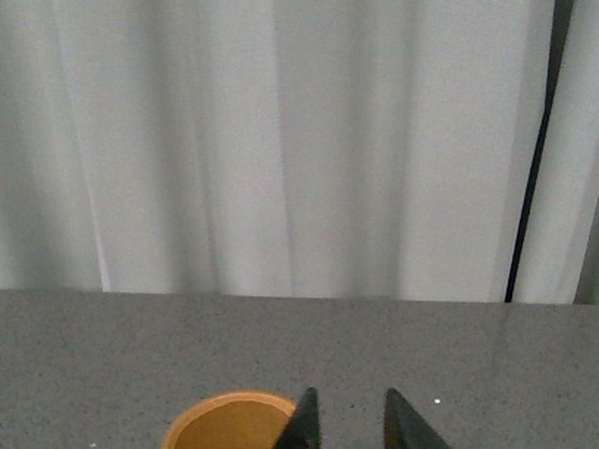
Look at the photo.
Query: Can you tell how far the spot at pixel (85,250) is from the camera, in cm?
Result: approx. 68.0 cm
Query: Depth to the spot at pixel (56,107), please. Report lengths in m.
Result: approx. 0.608 m
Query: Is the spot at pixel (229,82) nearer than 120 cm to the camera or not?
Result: yes
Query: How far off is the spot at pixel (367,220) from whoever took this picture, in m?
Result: approx. 0.642 m
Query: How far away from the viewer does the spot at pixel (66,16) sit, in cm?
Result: approx. 52.0 cm
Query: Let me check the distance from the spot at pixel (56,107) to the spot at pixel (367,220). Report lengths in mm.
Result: approx. 347 mm
